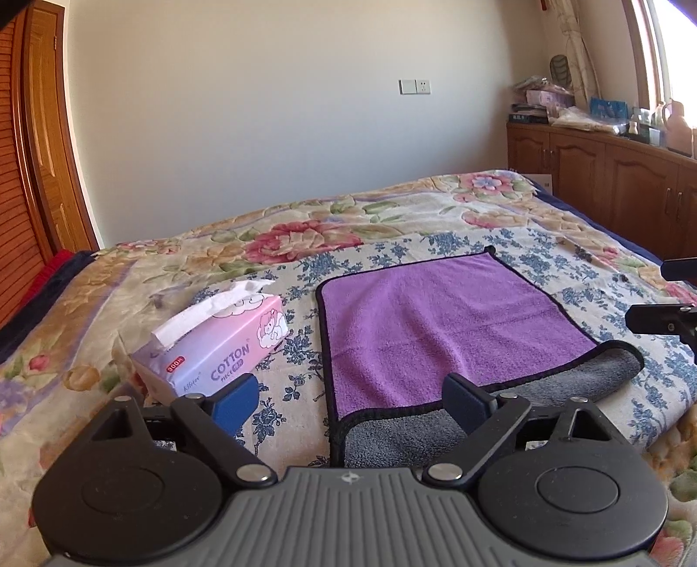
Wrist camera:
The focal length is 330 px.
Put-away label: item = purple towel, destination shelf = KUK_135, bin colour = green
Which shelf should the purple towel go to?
The purple towel should go to shelf KUK_135.
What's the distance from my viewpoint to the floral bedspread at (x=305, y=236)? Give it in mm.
710 mm.
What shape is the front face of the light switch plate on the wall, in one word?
Rectangular
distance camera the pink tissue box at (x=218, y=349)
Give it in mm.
262 mm or so.
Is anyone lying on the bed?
No, there is nobody on the bed.
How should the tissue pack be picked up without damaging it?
Grip it gently by its sides so the pack isn't crushed and the tissue sticking out isn't torn.
